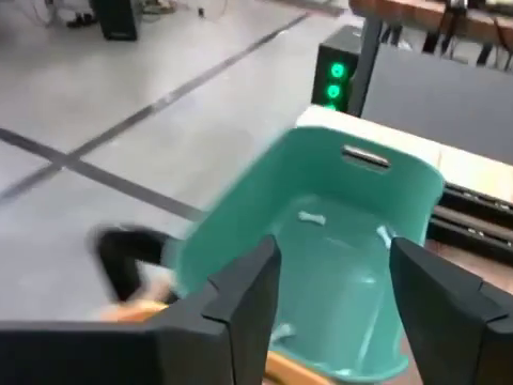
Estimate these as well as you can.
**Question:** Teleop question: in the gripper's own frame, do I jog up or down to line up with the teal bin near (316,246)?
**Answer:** Down.

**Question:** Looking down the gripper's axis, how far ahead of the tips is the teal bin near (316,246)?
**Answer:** 7.0 inches forward.

